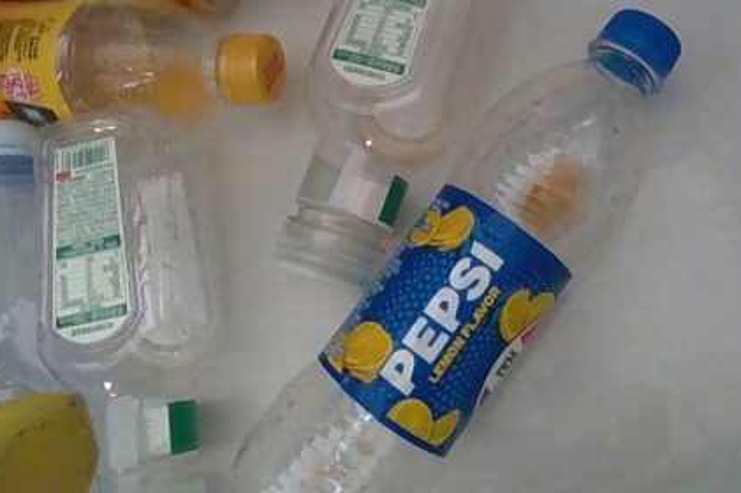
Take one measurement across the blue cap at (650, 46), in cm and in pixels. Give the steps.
True size: about 2.9 cm
Endpoints: (603, 31), (678, 56)
Size in pixels = sqrt((678 - 603)^2 + (56 - 31)^2) = 79 px
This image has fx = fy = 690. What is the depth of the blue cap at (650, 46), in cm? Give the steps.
Distance from the camera = focal length * true size / size in pixels = 690 * 2.9 / 79 = 25.3 cm
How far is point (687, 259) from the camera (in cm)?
26.8
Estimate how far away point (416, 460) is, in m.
0.22
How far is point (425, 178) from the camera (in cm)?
29.7
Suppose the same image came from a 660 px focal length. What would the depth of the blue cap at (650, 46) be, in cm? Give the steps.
Distance from the camera = focal length * true size / size in pixels = 660 * 2.9 / 79 = 24.2 cm
